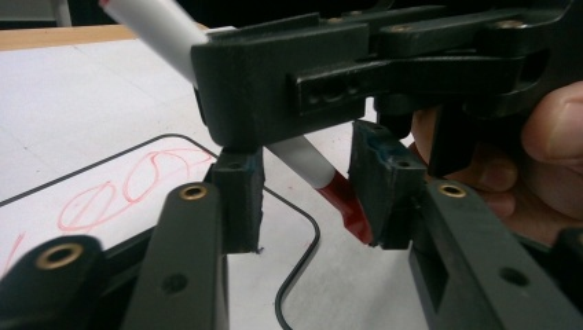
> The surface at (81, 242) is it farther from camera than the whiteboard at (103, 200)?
no
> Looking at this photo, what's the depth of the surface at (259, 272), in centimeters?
~18 centimeters
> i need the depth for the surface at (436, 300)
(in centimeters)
~7 centimeters
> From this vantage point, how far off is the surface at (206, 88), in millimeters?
~89 millimeters
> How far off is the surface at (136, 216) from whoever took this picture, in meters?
~0.19 meters
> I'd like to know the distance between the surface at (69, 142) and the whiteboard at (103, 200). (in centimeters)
~7 centimeters
